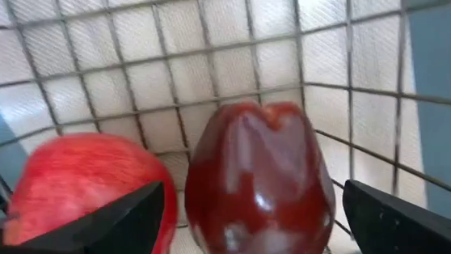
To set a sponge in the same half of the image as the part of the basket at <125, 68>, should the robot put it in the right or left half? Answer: left
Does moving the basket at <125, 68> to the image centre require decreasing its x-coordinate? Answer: no
